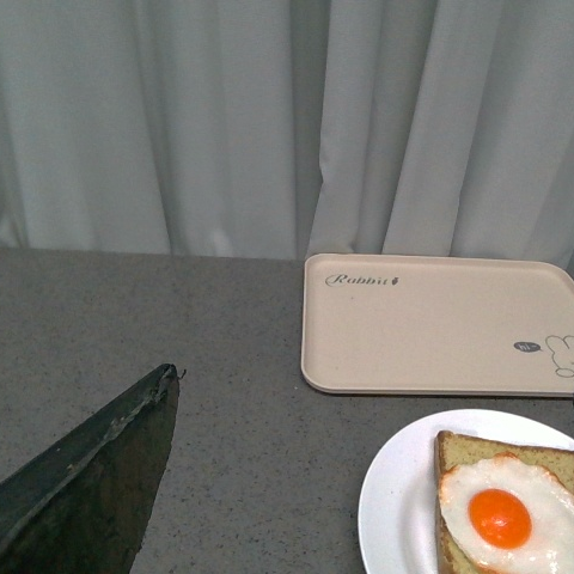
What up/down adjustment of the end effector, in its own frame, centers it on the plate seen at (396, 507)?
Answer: Down 0.247 meters.
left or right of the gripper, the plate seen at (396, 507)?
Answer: Right!
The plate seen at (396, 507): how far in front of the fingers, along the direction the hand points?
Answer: 0.147 meters.
